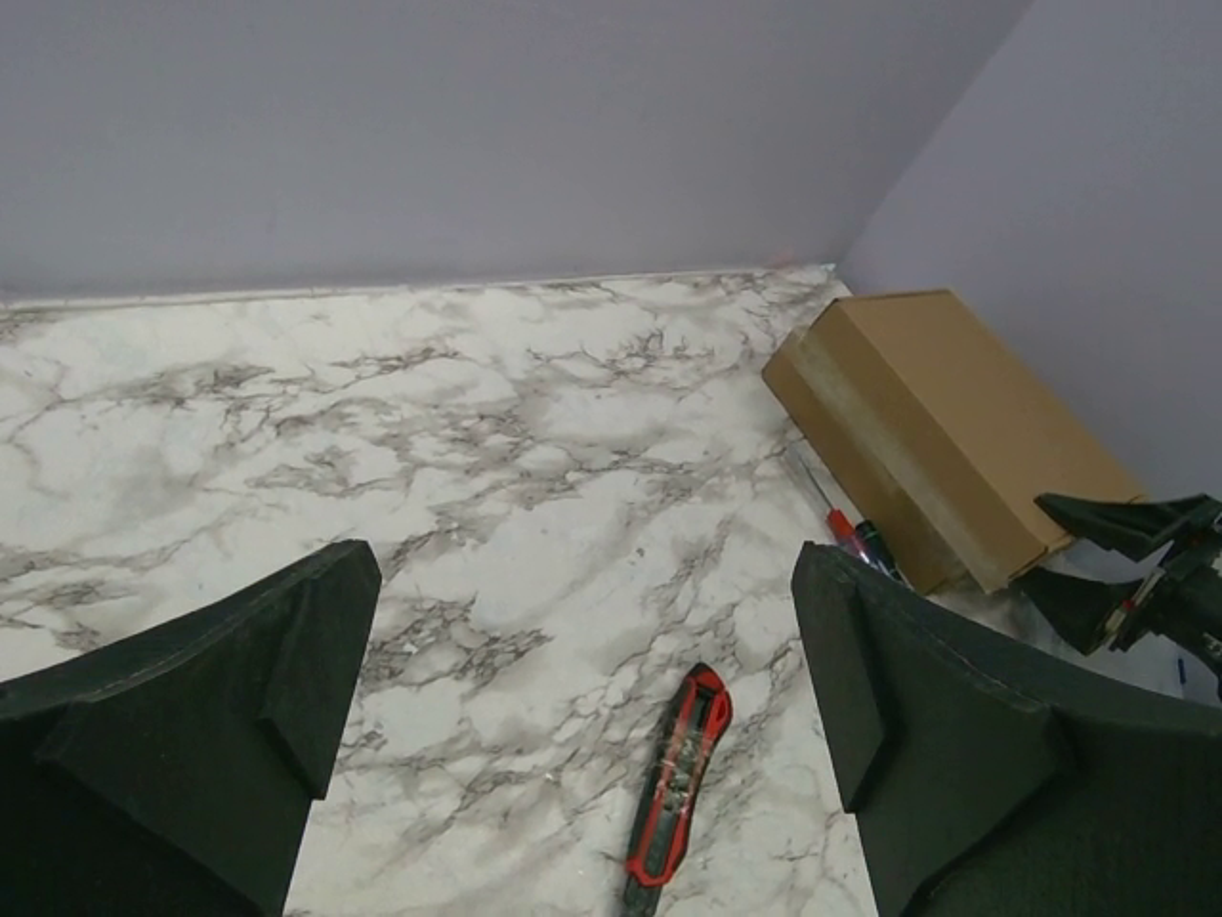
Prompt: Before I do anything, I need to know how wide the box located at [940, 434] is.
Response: Close to 262 mm.

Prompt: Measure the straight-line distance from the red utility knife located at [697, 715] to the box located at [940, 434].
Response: My estimate is 292 mm.

